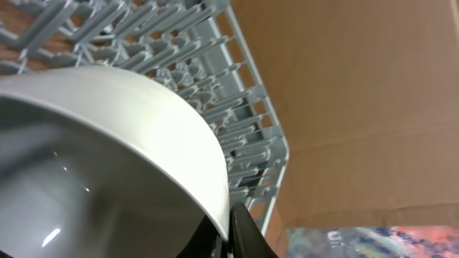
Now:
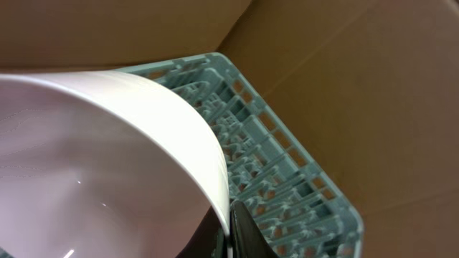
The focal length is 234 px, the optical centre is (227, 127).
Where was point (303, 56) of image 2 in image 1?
out of view
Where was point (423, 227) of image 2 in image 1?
[327, 169]
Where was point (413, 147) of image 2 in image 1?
[345, 95]
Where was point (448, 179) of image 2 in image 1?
[361, 128]
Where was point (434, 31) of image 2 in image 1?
out of view
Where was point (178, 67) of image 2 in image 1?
out of view
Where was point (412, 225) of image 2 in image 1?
[319, 166]
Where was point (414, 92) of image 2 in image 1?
[365, 39]
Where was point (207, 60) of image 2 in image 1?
out of view
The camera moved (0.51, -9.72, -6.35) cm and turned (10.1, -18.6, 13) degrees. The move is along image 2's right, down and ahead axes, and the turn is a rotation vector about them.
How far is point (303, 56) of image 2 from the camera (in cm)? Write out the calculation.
In image 1: out of view, so can't triangulate
Depth by eye ≈ 52.0 cm
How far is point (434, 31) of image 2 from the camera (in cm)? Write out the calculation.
In image 1: out of view, so can't triangulate
Depth by eye ≈ 38.4 cm
